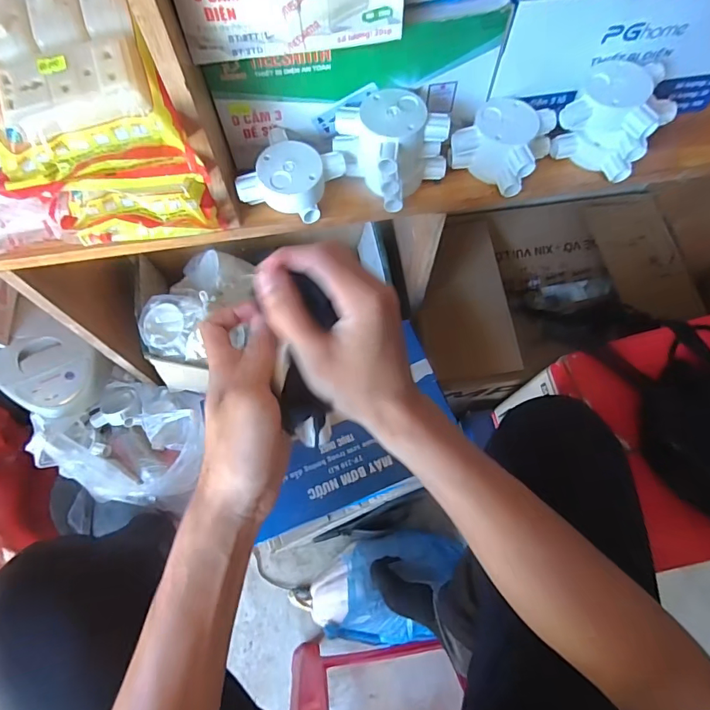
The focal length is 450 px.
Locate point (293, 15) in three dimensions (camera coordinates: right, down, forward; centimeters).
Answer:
(-4.6, -25.5, 34.0)

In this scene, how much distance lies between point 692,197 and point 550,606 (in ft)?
2.422

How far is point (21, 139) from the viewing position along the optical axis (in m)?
0.339

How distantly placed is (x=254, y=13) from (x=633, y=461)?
0.539 metres

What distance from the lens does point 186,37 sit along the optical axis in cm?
34.7

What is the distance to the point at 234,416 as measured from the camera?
0.271 m

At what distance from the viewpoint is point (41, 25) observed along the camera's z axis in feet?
1.135

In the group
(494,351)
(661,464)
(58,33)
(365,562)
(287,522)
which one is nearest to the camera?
(58,33)

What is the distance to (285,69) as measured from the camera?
410 mm

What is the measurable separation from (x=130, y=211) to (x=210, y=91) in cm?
13.6

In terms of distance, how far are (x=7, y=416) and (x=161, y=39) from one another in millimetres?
772

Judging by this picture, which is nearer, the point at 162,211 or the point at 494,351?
the point at 162,211

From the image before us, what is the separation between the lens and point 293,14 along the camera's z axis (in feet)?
1.114

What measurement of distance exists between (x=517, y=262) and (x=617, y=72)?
1.290ft

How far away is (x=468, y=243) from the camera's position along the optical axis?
0.785m

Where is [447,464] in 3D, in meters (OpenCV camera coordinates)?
(0.062, 0.073, 0.303)

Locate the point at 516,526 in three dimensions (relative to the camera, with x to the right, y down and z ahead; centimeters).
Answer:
(10.7, 11.4, 30.1)

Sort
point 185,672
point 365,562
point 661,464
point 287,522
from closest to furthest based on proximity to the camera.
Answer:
point 185,672 → point 661,464 → point 287,522 → point 365,562

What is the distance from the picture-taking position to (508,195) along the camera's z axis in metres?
0.491

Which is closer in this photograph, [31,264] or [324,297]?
[324,297]

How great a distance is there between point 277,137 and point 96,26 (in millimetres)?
169

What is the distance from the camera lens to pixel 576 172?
51.7 cm
